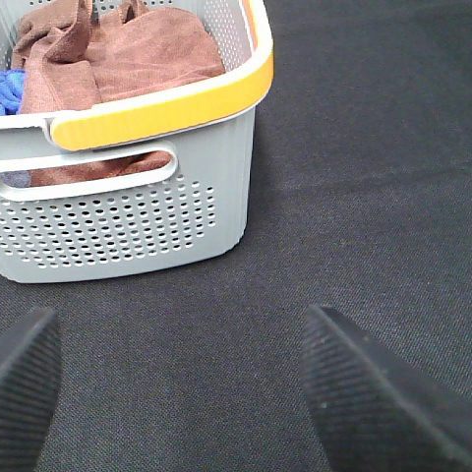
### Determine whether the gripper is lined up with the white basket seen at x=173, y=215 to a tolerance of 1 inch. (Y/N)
N

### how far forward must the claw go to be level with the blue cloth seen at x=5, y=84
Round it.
16 inches

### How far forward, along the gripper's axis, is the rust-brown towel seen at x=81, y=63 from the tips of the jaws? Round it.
17 inches

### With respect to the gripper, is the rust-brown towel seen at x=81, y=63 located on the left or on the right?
Left

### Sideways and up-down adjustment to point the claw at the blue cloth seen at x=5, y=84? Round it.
Left 7 inches; up 1 inch

